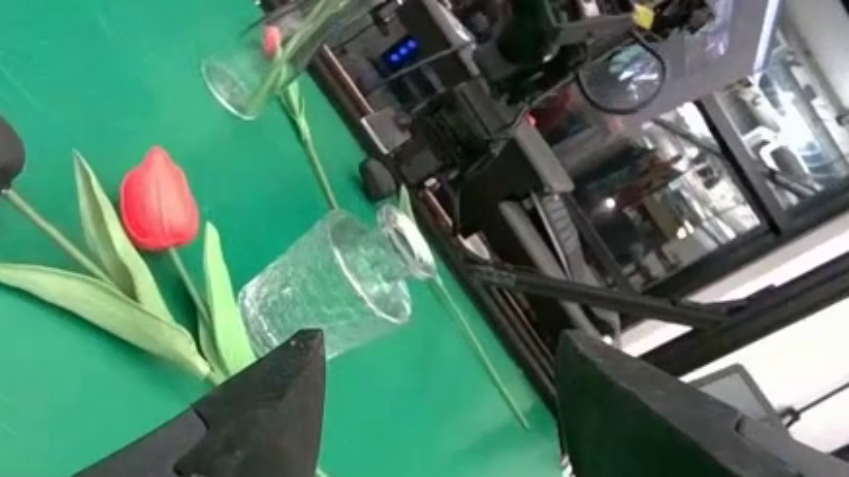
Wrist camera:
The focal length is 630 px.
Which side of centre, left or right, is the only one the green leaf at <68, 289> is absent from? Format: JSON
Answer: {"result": "right"}
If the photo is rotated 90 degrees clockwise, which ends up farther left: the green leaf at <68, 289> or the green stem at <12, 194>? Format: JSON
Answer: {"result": "the green leaf"}
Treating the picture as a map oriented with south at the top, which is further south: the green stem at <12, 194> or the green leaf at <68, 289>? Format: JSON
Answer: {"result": "the green stem"}
